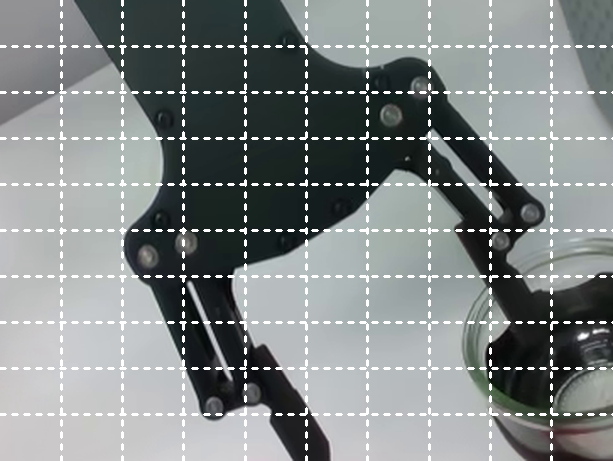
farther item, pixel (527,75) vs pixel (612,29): pixel (527,75)
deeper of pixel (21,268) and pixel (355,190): pixel (21,268)
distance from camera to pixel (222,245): 9.8 in
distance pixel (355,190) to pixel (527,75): 11.2 in
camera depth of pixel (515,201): 10.2 in
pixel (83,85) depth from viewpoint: 27.8 in
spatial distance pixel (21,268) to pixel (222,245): 13.8 in
